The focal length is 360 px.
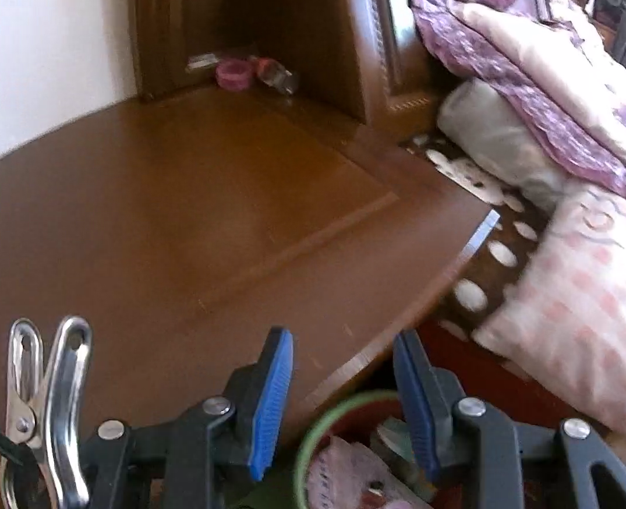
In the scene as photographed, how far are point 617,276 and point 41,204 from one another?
50.4 centimetres

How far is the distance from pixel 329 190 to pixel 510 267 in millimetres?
204

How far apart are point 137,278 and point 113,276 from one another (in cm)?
1.8

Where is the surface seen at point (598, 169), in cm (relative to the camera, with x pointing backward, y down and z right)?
(-29.3, -9.4, 31.5)

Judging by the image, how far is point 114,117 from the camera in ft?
1.104

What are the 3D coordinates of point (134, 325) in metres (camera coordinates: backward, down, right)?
(-0.179, 0.040, -0.100)

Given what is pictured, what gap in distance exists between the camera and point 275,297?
0.200 m

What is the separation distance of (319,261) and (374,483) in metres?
0.385

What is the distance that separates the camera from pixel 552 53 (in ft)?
1.099

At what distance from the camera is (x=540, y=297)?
0.251 meters

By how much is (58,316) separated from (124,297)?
0.048 m

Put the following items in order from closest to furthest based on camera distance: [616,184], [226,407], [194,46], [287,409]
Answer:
[226,407]
[287,409]
[616,184]
[194,46]

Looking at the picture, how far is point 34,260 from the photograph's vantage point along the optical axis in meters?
0.200

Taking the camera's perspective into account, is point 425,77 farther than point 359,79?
Yes

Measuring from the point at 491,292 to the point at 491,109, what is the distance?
0.728ft

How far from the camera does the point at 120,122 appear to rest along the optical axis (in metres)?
0.329

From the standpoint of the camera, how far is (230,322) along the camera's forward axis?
0.187 m

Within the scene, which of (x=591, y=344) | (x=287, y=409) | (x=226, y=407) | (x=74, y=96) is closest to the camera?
(x=226, y=407)

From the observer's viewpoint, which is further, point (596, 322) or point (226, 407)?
point (596, 322)

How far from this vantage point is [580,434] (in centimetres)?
5.7

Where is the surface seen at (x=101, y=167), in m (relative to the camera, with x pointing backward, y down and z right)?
(-0.274, -0.076, -0.193)

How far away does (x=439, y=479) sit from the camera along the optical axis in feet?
0.209

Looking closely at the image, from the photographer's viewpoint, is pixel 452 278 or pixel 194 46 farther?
pixel 194 46
